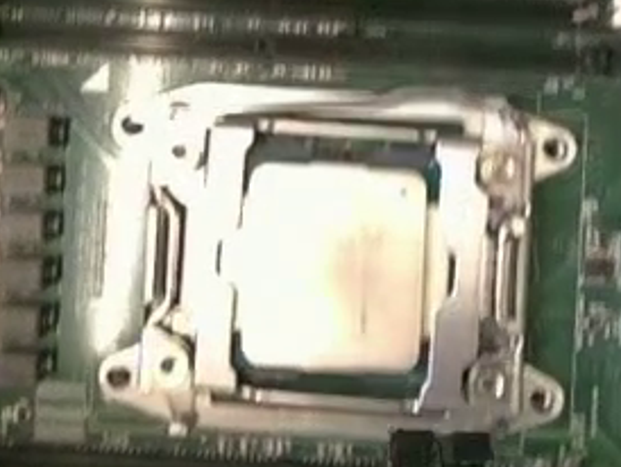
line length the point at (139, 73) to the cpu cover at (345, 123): 4.8 cm
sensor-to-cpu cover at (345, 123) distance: 19.3 cm
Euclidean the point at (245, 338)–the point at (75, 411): 4.3 cm
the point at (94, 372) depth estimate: 20.9 cm
